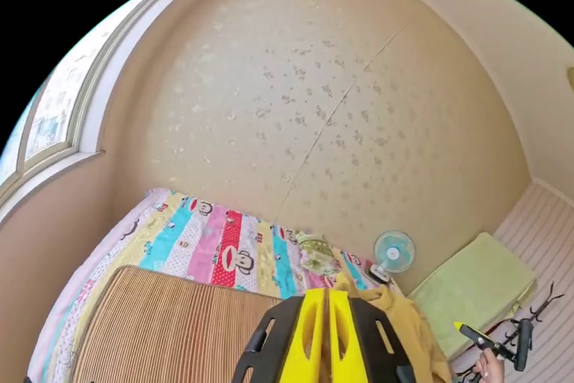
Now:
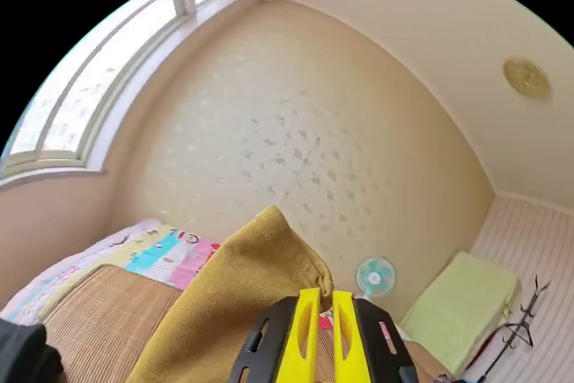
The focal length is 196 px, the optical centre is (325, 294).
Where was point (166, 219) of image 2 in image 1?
[176, 187]
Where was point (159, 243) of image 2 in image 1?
[172, 221]
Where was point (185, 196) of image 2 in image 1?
[194, 162]
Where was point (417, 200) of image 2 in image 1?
[450, 174]
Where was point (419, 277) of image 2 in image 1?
[437, 250]
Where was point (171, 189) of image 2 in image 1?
[178, 155]
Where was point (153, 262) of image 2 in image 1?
[169, 250]
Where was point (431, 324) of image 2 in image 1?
[441, 299]
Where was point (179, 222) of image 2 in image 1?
[189, 189]
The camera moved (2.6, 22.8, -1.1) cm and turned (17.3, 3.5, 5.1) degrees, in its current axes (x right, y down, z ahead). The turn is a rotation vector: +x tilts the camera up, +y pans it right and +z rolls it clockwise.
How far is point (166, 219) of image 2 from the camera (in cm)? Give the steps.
Match in image 1: (176, 187)
Lens distortion: too large to triangulate
Depth ~ 107.1 cm
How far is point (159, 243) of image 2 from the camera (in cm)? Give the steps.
Match in image 1: (172, 221)
Lens distortion: too large to triangulate
Depth ~ 82.8 cm
